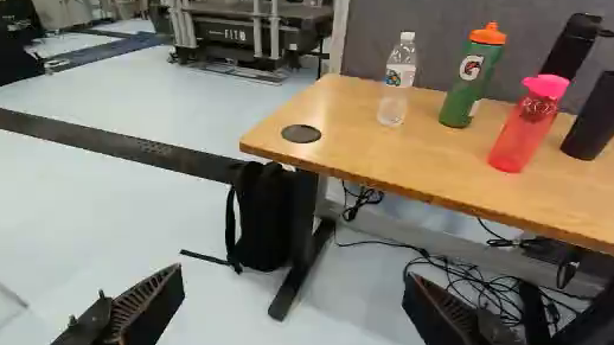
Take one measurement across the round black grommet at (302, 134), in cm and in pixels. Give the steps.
Real size ≈ 8.9 cm
Edge pixels: (281, 134), (320, 134)
Size in pixels = 320 - 281 = 39 px
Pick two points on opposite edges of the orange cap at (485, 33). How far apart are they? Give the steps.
Real size ≈ 6.2 cm
Edge pixels: (471, 33), (501, 33)
Size in pixels = 501 - 471 = 30 px
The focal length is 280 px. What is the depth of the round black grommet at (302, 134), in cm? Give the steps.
Distance = focal length × real size / size in pixels = 280 × 8.9 / 39 = 63.9 cm
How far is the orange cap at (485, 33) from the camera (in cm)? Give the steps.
Distance = focal length × real size / size in pixels = 280 × 6.2 / 30 = 57.9 cm
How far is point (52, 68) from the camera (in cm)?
317.9
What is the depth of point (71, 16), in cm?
431.4
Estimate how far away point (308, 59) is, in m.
3.708
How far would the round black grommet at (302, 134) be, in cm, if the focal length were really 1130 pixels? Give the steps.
Distance = focal length × real size / size in pixels = 1130 × 8.9 / 39 = 257.9 cm
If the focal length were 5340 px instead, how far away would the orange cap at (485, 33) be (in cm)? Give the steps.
Distance = focal length × real size / size in pixels = 5340 × 6.2 / 30 = 1103.6 cm
